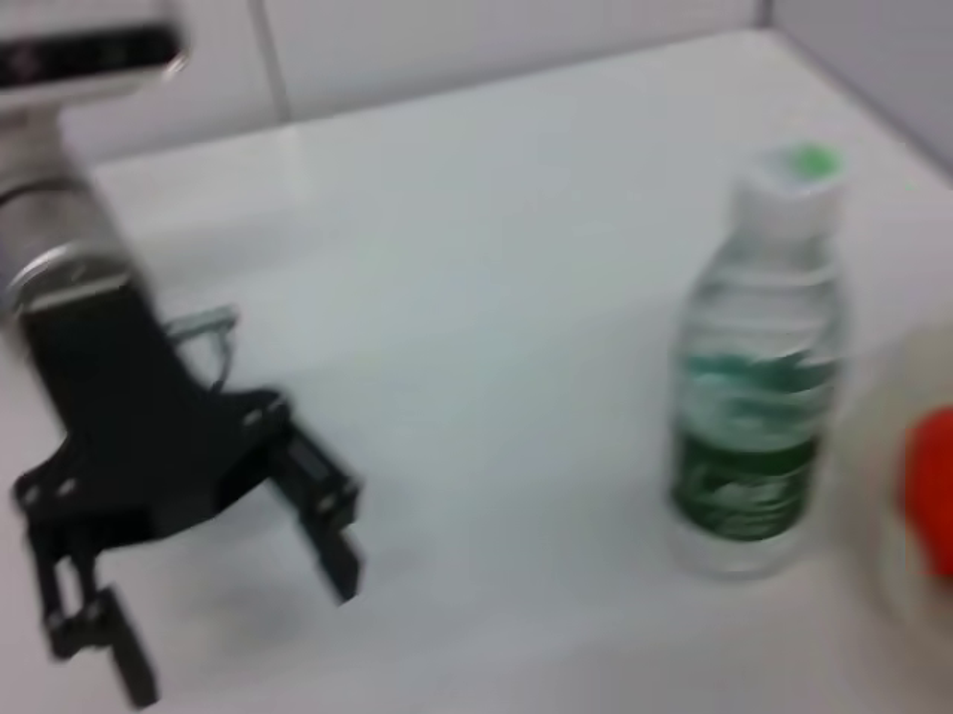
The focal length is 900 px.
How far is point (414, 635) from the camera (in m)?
0.373
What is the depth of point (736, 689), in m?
0.343
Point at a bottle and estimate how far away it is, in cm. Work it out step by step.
Pixel: (760, 348)
Opposite edges: (679, 341), (838, 374)
Apparent size = √((838 - 679)² + (374 - 341)²) = 162 px
True size ≈ 5.4 cm
Distance = focal length · true size / apparent size = 900 · 5.4 / 162 = 30.0 cm
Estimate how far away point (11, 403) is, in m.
0.506
